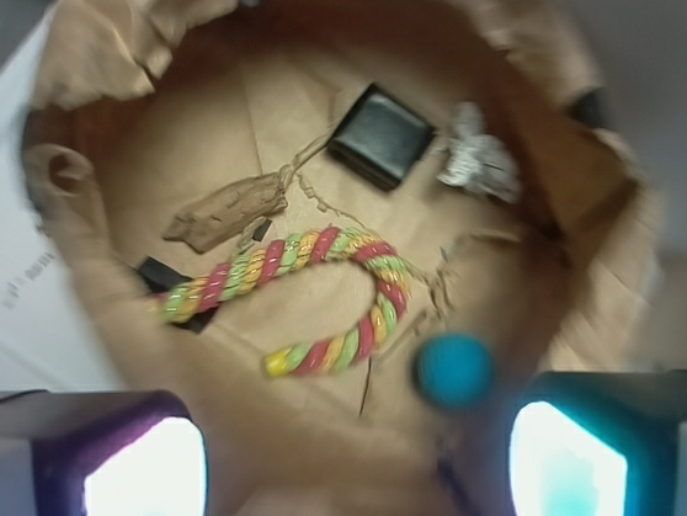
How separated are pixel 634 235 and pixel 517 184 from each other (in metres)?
0.082

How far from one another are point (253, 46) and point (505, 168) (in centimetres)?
16.9

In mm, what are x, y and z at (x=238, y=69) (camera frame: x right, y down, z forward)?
(-64, -115, 245)

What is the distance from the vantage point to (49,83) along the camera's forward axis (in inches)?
4.90

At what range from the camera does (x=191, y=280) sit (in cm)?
22.0

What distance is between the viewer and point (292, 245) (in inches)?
8.77

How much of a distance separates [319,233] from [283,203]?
0.087 ft

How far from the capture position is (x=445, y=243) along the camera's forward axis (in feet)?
0.846

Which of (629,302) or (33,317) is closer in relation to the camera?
(629,302)

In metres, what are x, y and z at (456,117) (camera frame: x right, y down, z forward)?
(0.067, -0.084, 0.243)

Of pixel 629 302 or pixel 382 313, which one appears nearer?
pixel 629 302

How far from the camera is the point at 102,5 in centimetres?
14.4

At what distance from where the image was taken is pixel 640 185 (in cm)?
16.9

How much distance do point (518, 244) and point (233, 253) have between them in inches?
7.00

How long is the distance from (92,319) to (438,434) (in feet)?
0.648

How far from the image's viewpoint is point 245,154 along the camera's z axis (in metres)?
0.241

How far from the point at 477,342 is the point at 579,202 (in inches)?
3.56

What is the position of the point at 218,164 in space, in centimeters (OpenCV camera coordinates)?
(-7.3, -5.5, 23.7)

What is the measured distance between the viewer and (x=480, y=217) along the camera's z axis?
0.260 metres

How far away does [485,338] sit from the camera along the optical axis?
0.252 m
